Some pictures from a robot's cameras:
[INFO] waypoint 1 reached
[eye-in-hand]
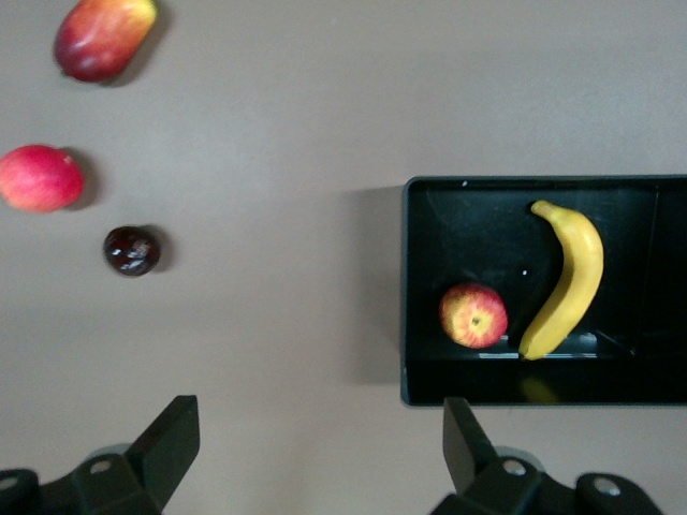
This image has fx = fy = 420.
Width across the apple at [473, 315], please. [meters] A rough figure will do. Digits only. 0.07
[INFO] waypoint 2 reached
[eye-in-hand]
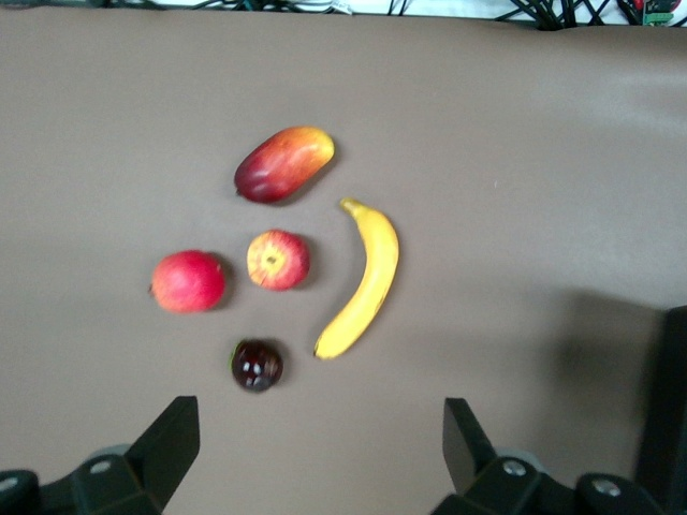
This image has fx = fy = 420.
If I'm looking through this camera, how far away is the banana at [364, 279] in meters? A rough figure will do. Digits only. 0.48
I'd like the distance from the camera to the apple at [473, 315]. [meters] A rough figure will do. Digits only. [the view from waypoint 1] 0.46
